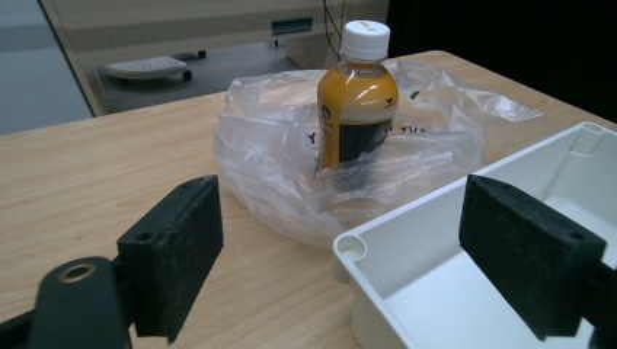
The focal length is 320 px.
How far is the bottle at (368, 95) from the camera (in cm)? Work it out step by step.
Real size ≈ 5.5 cm
Edge pixels: (317, 95), (397, 95)
Size in the image = 397 - 317 = 80 px
Distance = focal length × real size / size in the image = 320 × 5.5 / 80 = 22.0 cm
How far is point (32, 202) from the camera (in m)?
0.292
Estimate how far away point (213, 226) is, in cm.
9.1
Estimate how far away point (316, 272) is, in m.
0.251
